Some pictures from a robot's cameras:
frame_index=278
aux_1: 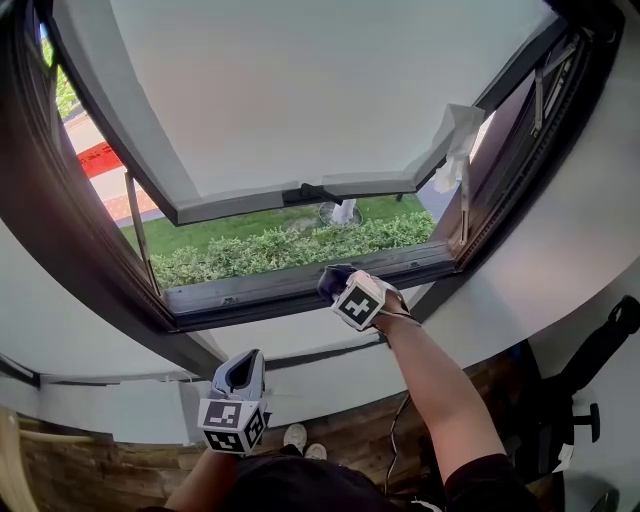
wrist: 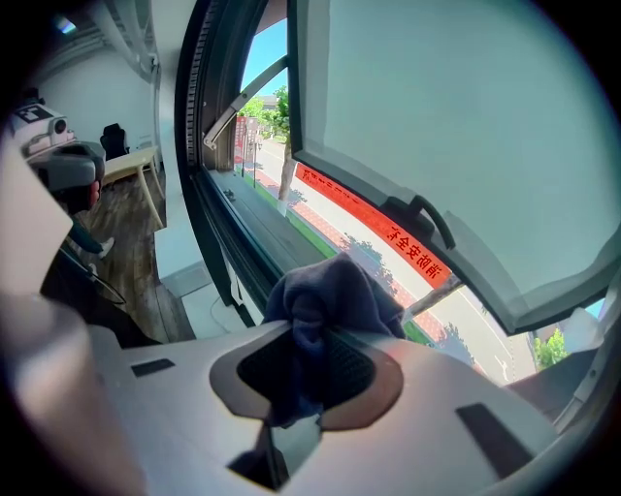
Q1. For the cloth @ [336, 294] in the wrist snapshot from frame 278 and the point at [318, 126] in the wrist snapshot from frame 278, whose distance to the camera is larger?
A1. the point at [318, 126] in the wrist snapshot from frame 278

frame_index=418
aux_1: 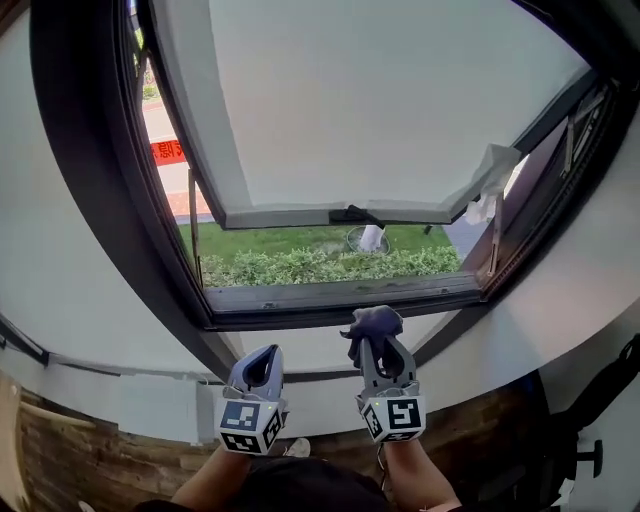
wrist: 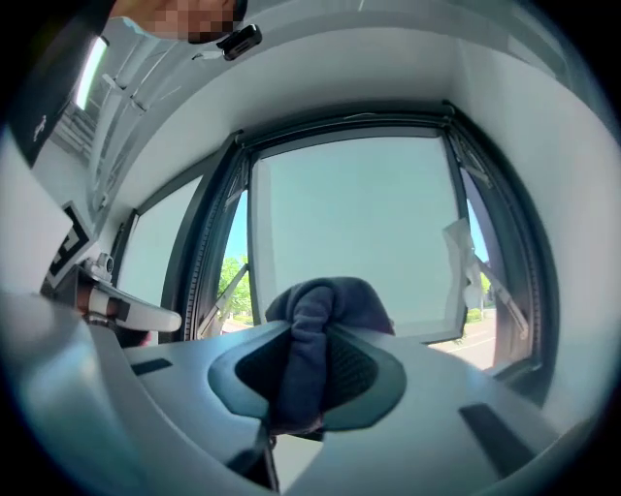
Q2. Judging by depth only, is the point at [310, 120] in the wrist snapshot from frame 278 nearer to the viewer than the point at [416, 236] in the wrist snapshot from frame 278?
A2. nope

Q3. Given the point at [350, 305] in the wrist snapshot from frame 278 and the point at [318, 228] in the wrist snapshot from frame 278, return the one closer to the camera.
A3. the point at [350, 305] in the wrist snapshot from frame 278

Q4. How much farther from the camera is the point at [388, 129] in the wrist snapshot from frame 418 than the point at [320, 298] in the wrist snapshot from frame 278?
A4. 31.1 centimetres

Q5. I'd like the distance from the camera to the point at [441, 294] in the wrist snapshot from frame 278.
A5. approximately 268.9 centimetres

